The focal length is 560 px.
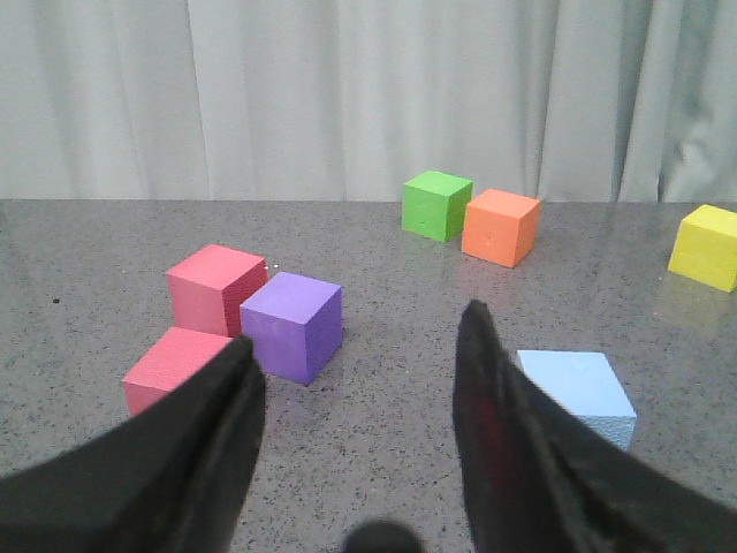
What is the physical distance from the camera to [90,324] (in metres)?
0.53

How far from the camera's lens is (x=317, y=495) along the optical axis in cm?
36.3

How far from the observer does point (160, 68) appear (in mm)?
705

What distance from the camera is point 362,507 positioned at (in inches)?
14.04

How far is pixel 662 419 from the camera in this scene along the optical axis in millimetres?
419

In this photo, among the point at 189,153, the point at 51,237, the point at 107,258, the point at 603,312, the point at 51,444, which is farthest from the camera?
the point at 189,153

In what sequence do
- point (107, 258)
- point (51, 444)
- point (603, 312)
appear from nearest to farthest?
point (51, 444), point (603, 312), point (107, 258)

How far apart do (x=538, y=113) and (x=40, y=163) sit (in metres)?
0.66

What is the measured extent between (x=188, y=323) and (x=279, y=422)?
0.14 metres

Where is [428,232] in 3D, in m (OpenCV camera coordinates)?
(0.071, -0.023, 0.676)

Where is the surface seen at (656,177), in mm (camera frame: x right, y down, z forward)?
(381, -97, 755)

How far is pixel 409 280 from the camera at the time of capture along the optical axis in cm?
59.4

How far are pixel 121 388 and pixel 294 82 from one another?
0.43m

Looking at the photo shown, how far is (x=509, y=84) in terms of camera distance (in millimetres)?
704

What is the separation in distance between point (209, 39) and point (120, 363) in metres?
0.41

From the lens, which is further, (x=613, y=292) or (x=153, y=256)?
(x=153, y=256)

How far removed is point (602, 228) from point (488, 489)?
0.66 meters

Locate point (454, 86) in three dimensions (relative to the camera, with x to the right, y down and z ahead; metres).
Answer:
(0.106, -0.205, 0.709)

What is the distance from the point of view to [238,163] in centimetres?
75.6

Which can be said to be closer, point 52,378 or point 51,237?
point 52,378

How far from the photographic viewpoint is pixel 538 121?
0.73m

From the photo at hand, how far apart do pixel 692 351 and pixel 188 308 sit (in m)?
0.44

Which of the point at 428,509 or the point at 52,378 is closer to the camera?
the point at 428,509
